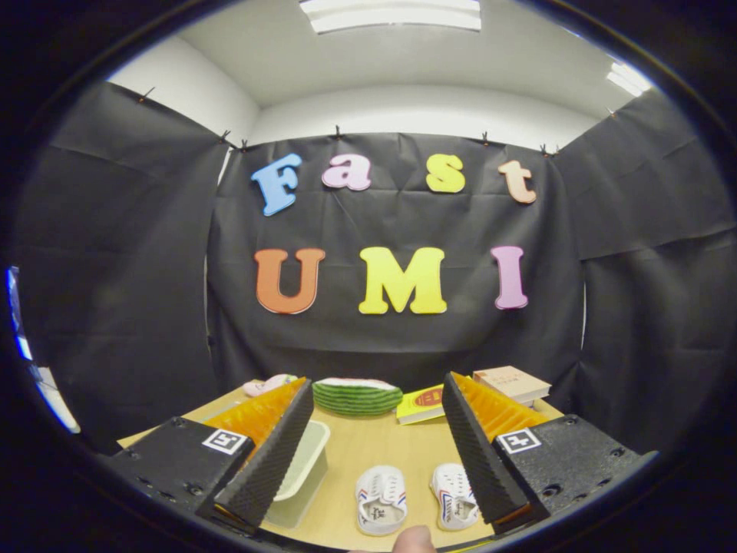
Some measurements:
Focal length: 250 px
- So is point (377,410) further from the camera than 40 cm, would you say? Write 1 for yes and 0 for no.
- 1
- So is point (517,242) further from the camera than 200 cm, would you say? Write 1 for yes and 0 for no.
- 0
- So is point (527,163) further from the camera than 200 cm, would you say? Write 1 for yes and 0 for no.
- 0
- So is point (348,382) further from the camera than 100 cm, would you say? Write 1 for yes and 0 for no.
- 0
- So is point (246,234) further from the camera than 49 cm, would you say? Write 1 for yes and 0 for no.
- 1
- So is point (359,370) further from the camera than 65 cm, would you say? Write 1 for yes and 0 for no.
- 1
